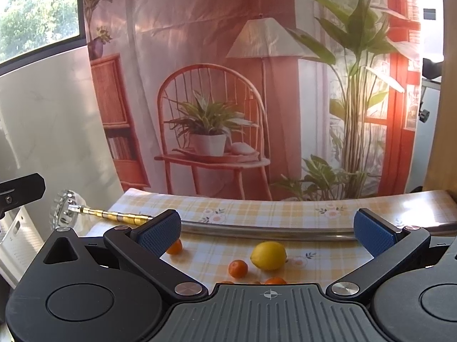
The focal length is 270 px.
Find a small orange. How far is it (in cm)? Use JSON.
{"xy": [237, 268], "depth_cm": 42.6}
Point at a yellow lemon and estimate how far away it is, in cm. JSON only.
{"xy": [268, 255], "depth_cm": 43.2}
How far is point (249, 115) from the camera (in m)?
0.866
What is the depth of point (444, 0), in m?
0.468
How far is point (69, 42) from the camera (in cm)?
102.2
